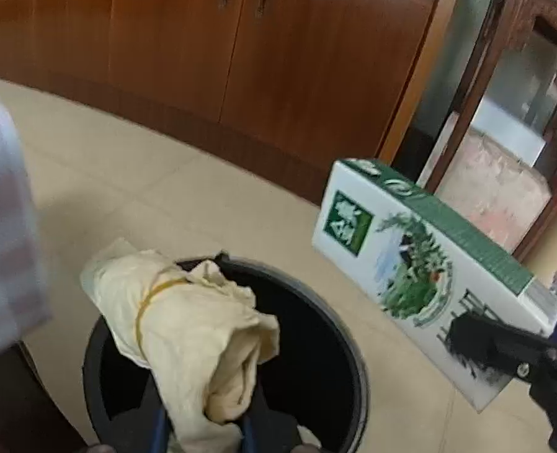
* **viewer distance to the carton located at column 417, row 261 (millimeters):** 159
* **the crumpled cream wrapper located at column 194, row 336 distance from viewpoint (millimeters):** 93
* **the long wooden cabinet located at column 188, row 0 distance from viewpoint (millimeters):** 768
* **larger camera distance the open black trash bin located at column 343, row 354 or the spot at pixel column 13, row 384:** open black trash bin located at column 343, row 354
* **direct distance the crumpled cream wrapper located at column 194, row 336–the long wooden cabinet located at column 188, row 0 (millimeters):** 898
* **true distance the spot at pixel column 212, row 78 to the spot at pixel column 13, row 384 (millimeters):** 812
